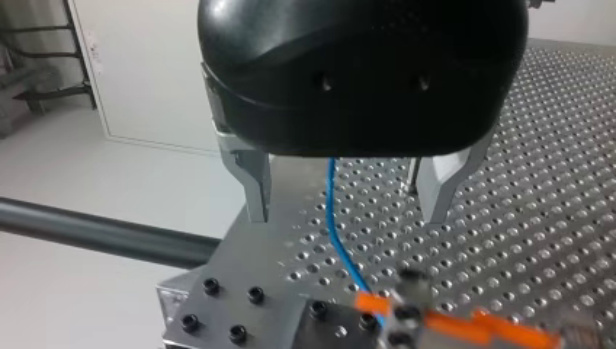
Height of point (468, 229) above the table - 0.0 centimeters
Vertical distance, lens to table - 22.4 centimeters
